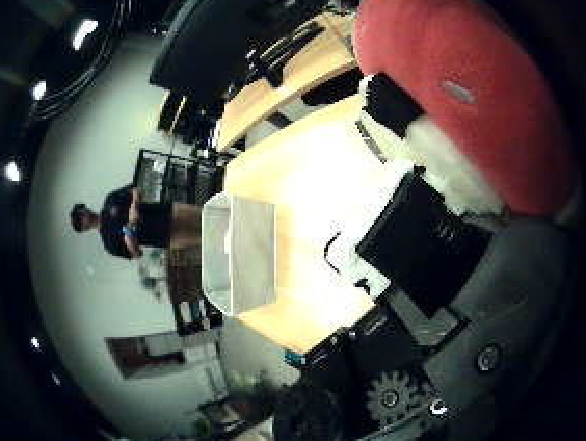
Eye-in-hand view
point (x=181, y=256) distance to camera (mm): 1867
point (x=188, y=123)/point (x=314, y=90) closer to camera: point (x=314, y=90)
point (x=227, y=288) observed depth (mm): 564
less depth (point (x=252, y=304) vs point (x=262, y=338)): point (x=252, y=304)
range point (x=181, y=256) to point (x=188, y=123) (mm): 2180
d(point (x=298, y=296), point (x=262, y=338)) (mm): 1756
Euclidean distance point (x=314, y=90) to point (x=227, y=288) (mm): 1079
